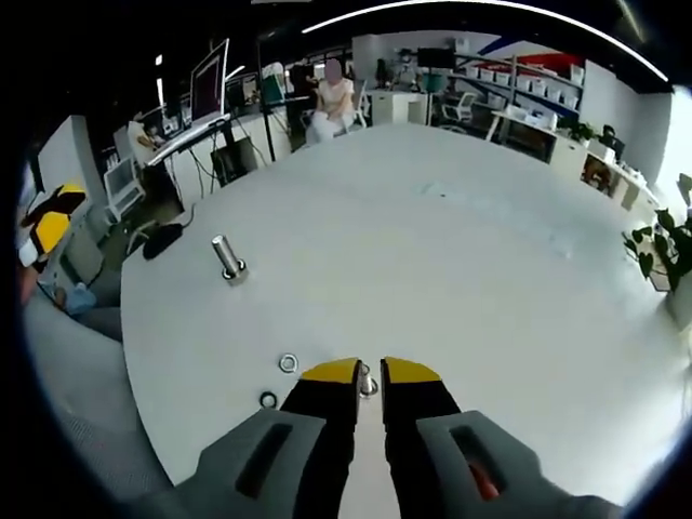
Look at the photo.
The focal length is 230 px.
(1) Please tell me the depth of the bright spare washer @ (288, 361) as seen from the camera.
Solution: approximately 0.19 metres
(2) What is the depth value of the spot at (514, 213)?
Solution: approximately 0.36 metres
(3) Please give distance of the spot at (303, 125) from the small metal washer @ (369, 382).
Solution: approximately 2.74 metres
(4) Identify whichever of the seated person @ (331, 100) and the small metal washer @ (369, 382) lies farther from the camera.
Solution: the seated person
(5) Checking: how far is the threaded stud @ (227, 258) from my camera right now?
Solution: approximately 0.24 metres
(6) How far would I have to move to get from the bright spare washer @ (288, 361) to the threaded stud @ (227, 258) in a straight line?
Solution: approximately 0.14 metres
